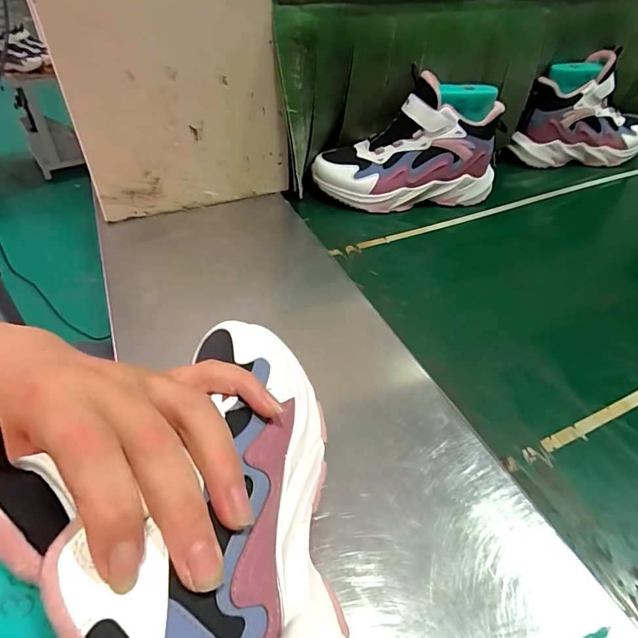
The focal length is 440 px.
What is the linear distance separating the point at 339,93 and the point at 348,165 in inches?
3.55

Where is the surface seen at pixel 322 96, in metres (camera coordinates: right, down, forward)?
(0.005, -0.283, 0.558)

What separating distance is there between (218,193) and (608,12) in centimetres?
63.4

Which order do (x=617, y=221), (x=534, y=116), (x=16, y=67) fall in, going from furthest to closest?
(x=16, y=67), (x=617, y=221), (x=534, y=116)

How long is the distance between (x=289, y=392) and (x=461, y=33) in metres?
0.556

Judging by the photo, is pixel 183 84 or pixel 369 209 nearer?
pixel 183 84

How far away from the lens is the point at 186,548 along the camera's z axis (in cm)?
14.8

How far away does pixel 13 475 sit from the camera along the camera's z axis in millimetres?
143

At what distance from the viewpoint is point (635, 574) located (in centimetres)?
28.4

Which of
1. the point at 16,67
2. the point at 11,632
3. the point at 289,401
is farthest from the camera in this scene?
the point at 16,67

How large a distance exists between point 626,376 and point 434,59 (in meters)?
0.444

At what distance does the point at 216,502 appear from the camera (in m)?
0.167

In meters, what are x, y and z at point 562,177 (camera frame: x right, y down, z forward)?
(0.416, -0.242, 0.749)

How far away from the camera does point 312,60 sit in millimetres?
518

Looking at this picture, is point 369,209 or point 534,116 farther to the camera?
point 534,116

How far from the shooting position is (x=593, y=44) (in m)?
0.676

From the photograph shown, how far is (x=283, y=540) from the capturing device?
0.194 metres

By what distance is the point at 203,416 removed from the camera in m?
0.175

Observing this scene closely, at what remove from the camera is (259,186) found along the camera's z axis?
0.589 m

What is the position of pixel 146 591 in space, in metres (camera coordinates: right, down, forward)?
(-0.055, 0.087, 0.139)

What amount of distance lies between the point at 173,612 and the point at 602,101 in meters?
0.876

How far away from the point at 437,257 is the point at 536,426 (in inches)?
15.47

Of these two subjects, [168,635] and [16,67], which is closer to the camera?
[168,635]
